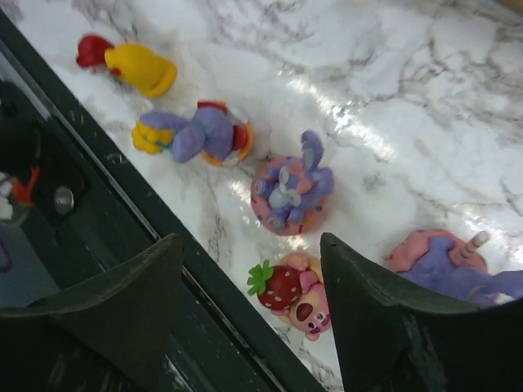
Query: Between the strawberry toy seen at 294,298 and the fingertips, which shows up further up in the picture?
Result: The fingertips are further up in the picture.
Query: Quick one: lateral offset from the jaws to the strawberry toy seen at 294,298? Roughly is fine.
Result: Relative to the jaws, the side-to-side position of the strawberry toy seen at 294,298 is 3 cm right.
